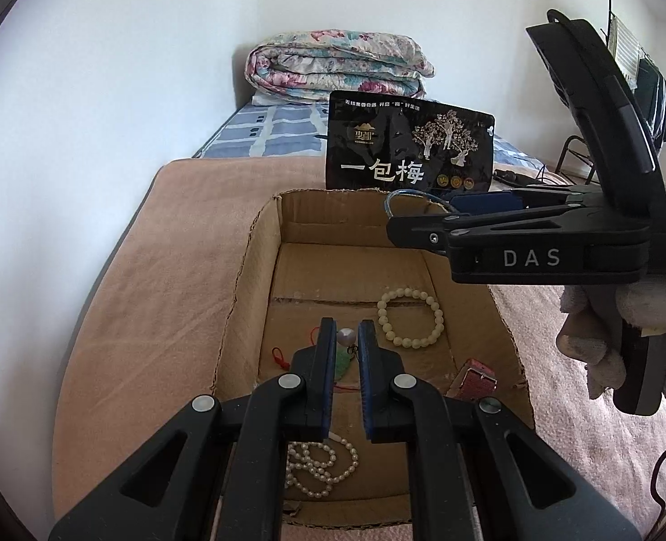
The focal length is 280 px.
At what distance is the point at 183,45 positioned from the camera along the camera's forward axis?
0.38 m

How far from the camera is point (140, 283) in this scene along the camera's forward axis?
0.806 feet

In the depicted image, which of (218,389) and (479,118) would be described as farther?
(479,118)

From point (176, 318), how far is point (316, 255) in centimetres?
15.1

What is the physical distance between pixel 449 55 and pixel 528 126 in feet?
2.74

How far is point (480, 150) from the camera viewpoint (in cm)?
32.1

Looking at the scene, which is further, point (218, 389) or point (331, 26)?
point (331, 26)

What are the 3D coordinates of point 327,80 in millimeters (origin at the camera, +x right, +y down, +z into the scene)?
(-29, -710, 866)

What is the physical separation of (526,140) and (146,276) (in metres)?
2.30

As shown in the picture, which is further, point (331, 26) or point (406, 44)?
point (331, 26)

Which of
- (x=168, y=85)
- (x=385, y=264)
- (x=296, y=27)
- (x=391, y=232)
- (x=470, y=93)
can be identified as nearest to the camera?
(x=391, y=232)

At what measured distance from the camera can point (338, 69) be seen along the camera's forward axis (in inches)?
33.32

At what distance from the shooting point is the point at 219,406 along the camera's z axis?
0.07 metres

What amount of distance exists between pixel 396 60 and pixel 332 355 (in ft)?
3.63

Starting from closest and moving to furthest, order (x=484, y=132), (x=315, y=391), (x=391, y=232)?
(x=315, y=391) → (x=391, y=232) → (x=484, y=132)

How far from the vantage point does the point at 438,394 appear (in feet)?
0.24

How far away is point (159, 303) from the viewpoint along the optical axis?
0.23 meters

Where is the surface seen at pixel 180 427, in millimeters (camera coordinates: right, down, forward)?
(-40, 42, 57)

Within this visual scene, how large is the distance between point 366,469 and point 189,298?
0.21 m

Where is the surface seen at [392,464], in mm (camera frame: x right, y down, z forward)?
(37, 126, 145)

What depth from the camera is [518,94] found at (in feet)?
4.24

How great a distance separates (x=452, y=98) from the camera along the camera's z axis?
1.35 m

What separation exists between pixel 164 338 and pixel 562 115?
255.4 cm
